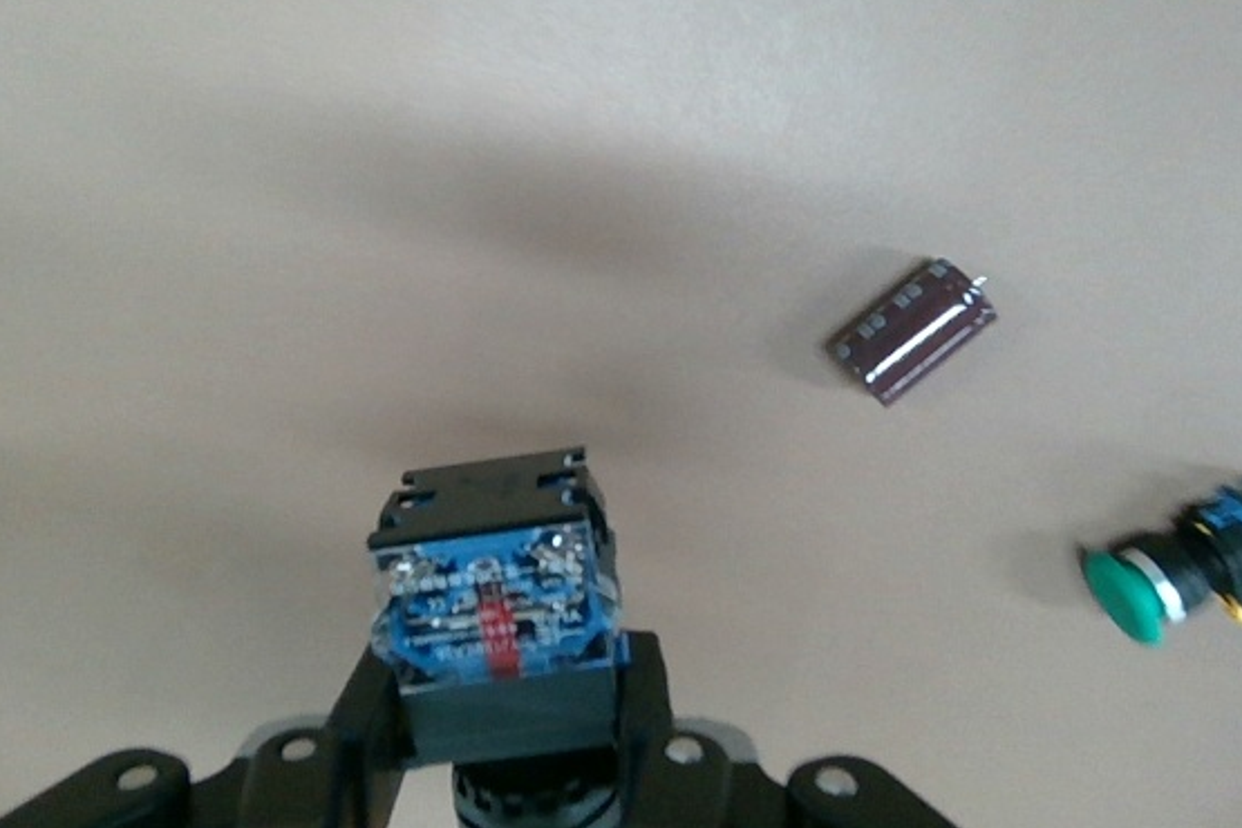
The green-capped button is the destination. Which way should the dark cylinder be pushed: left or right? right
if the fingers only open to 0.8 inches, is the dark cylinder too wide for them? yes
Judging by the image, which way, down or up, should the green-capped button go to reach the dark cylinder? up
